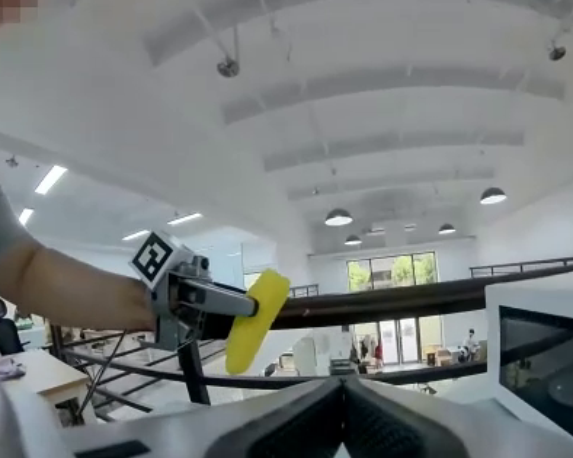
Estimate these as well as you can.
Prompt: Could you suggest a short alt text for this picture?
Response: Handheld gripper with a yellow object indoors

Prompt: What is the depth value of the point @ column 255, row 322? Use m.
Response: 0.28 m

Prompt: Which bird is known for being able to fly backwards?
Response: The hummingbird

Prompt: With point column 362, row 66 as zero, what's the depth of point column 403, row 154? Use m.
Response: 1.57 m

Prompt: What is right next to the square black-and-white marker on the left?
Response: A person's bare forearm is right next to the marker.

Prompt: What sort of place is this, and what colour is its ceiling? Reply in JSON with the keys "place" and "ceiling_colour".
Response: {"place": "large indoor hall", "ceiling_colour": "white"}

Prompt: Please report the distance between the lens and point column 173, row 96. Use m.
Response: 2.93 m

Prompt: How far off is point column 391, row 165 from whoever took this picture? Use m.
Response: 4.54 m

